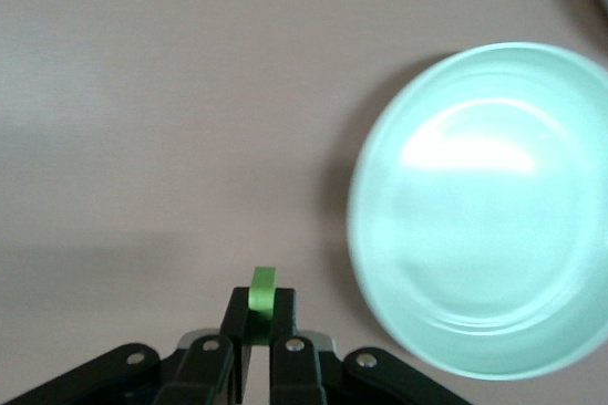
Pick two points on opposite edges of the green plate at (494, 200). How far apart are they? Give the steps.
Physical size ≈ 19.0 cm
Edge pixels: (494, 44), (494, 378)
Size in the image = 378 - 44 = 334 px
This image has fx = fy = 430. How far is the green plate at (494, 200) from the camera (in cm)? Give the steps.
Depth = focal length × physical size / size in the image = 430 × 19.0 / 334 = 24.5 cm
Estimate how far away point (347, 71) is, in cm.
25.3
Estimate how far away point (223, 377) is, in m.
0.106
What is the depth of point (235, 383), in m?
0.131
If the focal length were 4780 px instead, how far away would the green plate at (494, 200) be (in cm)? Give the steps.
Depth = focal length × physical size / size in the image = 4780 × 19.0 / 334 = 271.9 cm
